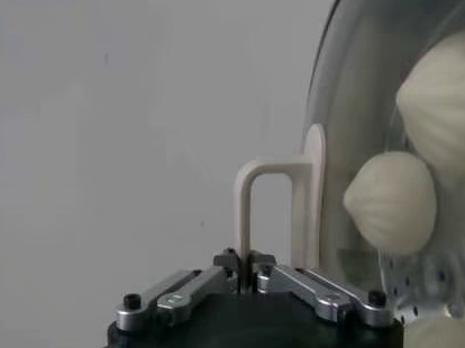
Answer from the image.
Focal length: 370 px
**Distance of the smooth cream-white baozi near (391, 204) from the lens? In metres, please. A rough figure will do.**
0.26

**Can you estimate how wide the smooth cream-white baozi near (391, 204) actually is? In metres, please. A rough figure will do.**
0.06

